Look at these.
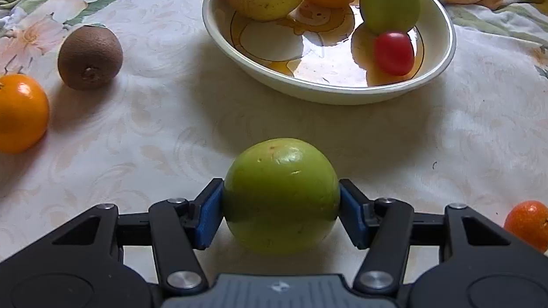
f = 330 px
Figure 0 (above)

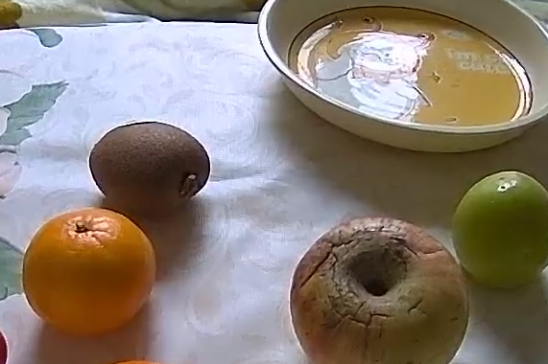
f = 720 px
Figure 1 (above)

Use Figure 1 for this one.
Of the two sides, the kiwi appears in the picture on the left.
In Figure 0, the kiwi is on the left.
